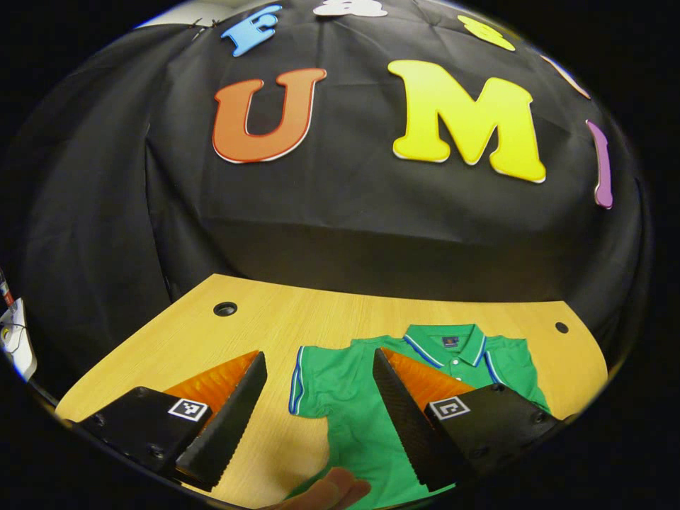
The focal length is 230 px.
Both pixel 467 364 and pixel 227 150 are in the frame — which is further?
pixel 227 150

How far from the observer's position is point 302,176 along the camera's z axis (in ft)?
1.41

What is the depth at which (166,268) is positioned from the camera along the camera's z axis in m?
0.57

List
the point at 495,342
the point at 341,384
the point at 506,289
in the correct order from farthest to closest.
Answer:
the point at 506,289
the point at 495,342
the point at 341,384

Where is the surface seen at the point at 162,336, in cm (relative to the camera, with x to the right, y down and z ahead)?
(-32.1, 16.8, 29.3)

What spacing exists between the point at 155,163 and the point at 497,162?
84.4 cm

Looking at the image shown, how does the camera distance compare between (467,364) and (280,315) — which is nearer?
(467,364)

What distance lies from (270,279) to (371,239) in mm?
271

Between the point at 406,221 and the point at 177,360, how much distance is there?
493 mm

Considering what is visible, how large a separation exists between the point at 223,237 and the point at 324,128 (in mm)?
371

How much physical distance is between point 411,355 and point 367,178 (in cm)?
36.6

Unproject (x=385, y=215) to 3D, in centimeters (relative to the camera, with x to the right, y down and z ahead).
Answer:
(8.8, -8.5, 42.2)

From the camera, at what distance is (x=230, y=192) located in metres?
0.46

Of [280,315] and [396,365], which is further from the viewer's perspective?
[280,315]

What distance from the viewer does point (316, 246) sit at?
1.540 feet

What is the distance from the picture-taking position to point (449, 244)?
41.2 centimetres

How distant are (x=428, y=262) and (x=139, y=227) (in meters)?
0.77

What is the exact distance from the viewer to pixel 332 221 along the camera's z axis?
443 mm

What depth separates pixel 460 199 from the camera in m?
0.39

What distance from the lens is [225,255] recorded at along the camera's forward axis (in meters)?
0.53

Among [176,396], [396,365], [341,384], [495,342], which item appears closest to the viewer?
[176,396]

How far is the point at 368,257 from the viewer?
45.9cm

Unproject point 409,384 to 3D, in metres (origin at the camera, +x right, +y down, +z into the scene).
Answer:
(0.037, 0.074, 0.095)
